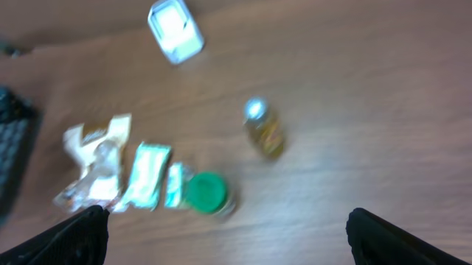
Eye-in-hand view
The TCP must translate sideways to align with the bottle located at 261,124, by thirty-seven millimetres to the right.
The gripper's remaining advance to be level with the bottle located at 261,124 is two hundred forty-four millimetres.
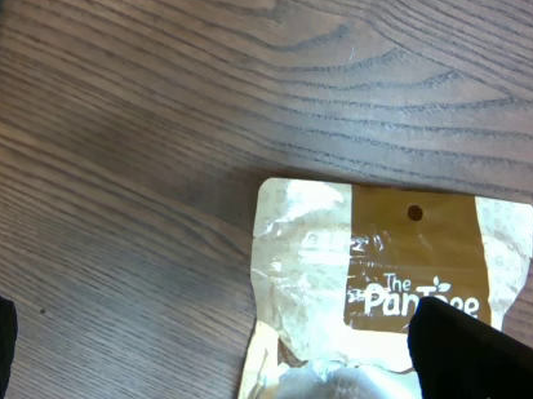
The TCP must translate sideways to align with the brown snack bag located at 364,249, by seventy-two millimetres to the right.
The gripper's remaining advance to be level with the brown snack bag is eighty-two millimetres.
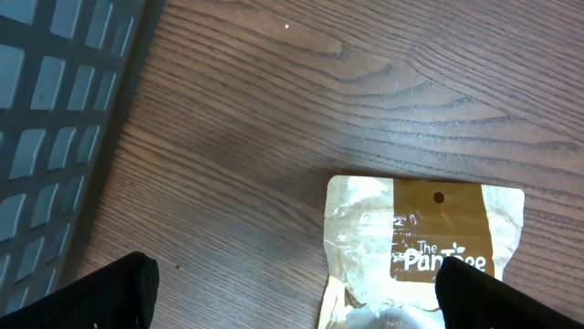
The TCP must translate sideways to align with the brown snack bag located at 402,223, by seventy-one millimetres to the right.
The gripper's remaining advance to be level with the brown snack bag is eighty-two millimetres.
